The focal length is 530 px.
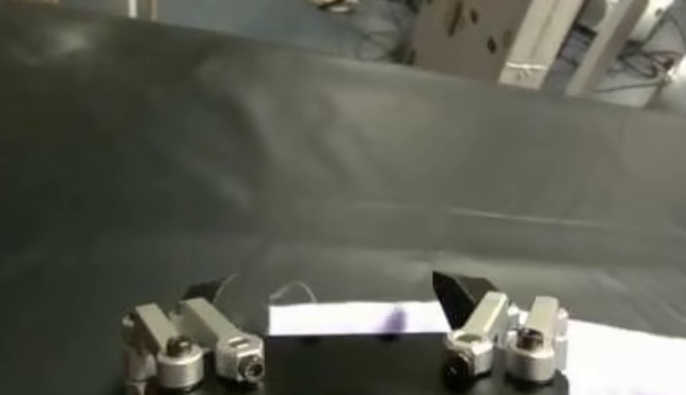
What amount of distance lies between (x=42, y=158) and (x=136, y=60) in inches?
4.39

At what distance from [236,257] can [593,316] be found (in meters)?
0.18

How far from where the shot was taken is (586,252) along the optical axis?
0.32 meters

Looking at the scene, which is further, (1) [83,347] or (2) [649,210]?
(2) [649,210]

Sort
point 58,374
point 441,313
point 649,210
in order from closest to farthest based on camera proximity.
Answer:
1. point 58,374
2. point 441,313
3. point 649,210

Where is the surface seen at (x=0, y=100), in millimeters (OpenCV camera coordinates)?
(-202, -57, 299)

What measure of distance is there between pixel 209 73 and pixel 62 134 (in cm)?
11.0

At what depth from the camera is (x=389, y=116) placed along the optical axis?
0.37 metres

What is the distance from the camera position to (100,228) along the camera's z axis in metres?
0.25

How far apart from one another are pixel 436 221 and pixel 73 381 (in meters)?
0.20

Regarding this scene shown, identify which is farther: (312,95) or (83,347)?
(312,95)

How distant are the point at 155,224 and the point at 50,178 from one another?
0.06m

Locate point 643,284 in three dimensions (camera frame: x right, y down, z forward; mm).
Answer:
(167, 48, 307)

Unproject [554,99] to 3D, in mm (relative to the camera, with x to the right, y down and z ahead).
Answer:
(173, -81, 438)

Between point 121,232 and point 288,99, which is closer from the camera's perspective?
point 121,232

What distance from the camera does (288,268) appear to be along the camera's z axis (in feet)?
0.86

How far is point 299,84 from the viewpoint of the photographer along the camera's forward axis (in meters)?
0.38

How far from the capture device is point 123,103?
320 millimetres

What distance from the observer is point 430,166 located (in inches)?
13.46

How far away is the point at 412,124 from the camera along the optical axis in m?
0.37

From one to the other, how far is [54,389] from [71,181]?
0.366 feet

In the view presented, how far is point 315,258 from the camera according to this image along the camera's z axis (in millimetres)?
270

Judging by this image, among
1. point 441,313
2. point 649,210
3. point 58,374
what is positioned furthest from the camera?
point 649,210
